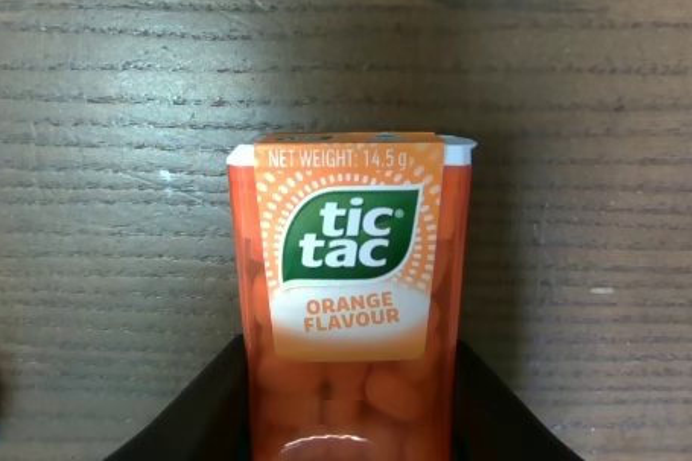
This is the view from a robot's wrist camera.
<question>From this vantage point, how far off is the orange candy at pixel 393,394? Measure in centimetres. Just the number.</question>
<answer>7.7</answer>
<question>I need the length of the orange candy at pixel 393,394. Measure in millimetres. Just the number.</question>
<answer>10</answer>
